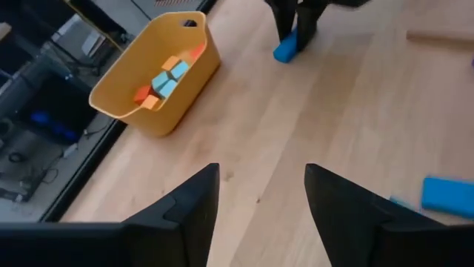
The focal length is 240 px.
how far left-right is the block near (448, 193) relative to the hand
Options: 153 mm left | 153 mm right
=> 153 mm right
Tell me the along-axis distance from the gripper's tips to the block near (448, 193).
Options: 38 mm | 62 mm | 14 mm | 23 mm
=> 62 mm
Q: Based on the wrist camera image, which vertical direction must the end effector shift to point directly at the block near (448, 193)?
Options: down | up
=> down
